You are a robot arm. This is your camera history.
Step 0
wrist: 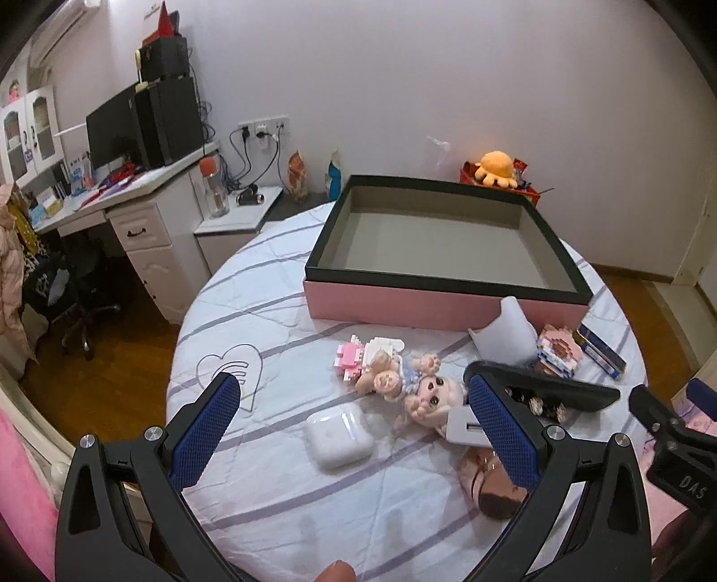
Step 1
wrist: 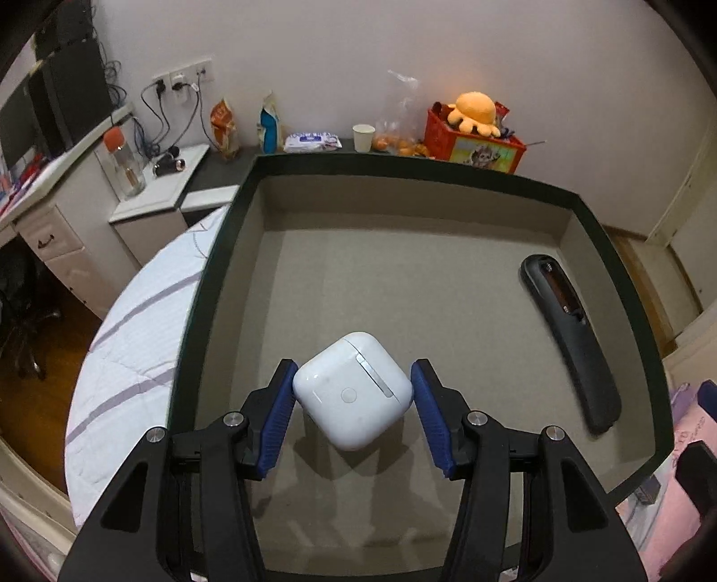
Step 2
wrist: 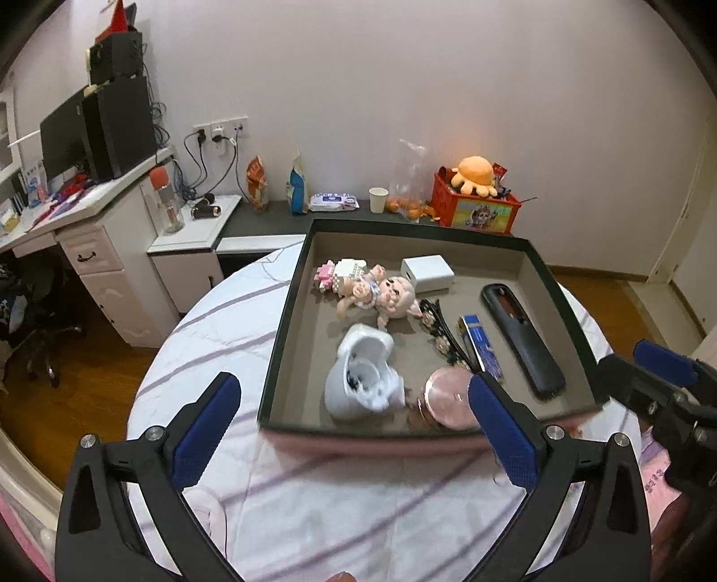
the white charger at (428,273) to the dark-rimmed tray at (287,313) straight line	160 mm
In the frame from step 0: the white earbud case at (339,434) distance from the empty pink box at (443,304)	137 mm
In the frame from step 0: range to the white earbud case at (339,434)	166 mm
